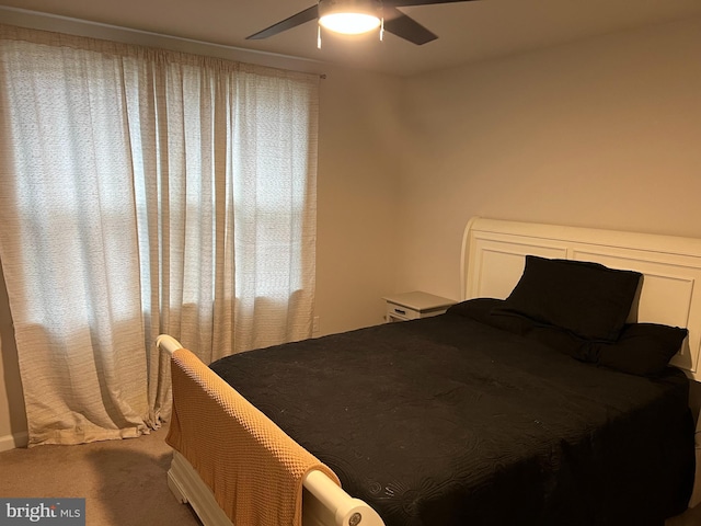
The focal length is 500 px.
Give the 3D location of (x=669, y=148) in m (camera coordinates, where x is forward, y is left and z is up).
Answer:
(2.55, -1.62, 0.58)

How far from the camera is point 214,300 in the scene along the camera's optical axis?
3268 millimetres

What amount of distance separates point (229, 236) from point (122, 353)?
3.11 ft

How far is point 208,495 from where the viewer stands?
206 centimetres

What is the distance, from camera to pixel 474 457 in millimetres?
1578

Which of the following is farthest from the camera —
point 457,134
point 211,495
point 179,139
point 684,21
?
point 457,134

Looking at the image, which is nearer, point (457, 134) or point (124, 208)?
point (124, 208)

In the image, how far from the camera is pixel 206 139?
3.08 m

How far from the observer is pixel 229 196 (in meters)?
3.22

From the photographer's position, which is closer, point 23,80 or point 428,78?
point 23,80

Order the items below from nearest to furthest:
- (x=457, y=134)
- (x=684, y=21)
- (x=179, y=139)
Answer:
(x=684, y=21) → (x=179, y=139) → (x=457, y=134)

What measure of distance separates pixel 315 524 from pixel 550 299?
5.90 feet

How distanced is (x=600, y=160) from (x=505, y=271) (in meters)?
0.85

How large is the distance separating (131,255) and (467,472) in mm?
2237

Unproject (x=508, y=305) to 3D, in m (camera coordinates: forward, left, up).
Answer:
(2.89, -0.91, -0.24)

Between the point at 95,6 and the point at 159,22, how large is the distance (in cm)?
32

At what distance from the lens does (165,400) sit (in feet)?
10.4

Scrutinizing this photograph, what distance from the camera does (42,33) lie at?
99.7 inches

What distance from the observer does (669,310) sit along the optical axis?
2.47 m

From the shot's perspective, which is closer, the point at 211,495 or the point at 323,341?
the point at 211,495

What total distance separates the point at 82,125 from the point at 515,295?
2.56m

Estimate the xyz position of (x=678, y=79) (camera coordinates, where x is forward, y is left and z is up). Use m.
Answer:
(2.49, -1.62, 0.91)

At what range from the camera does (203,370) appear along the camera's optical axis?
6.57 feet
